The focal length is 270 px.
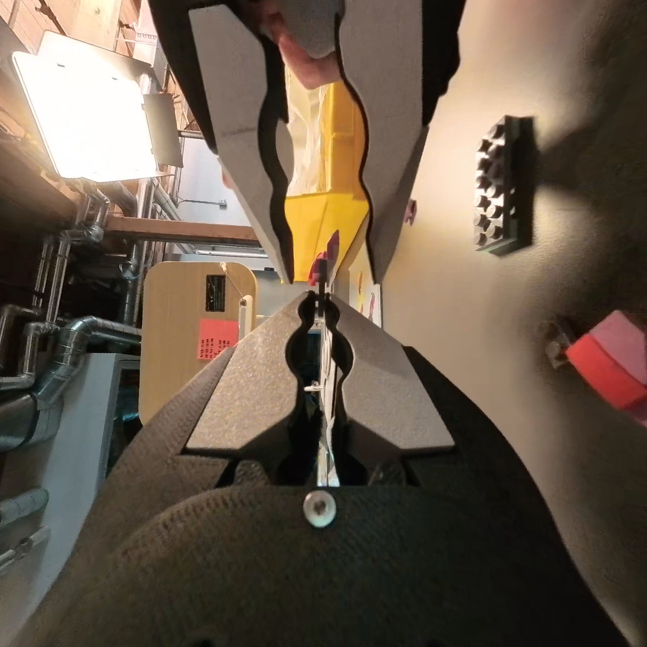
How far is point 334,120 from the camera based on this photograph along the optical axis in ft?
0.902

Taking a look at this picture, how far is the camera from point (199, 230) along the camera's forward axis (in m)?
2.906

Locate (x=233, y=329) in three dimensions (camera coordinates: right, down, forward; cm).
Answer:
(-16.8, 1.2, 50.8)

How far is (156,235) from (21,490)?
8.389ft

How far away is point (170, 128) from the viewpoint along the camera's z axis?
0.774 m

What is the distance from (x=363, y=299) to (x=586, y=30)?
0.239 meters

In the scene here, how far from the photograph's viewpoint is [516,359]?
0.334 ft

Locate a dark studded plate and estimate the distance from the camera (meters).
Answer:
(504,185), 0.103 meters

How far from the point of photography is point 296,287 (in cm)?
434.5

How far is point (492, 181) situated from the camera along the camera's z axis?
11.0 cm

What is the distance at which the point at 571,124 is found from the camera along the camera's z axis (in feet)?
0.280

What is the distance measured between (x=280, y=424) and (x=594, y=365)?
79 millimetres

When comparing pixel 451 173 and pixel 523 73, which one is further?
pixel 451 173

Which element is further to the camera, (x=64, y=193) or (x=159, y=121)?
(x=64, y=193)

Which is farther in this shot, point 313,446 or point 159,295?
point 313,446

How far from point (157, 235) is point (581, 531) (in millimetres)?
3500

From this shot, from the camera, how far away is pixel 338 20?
0.280 ft

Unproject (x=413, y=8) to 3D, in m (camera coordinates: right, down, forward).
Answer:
(0.026, -0.092, 0.079)
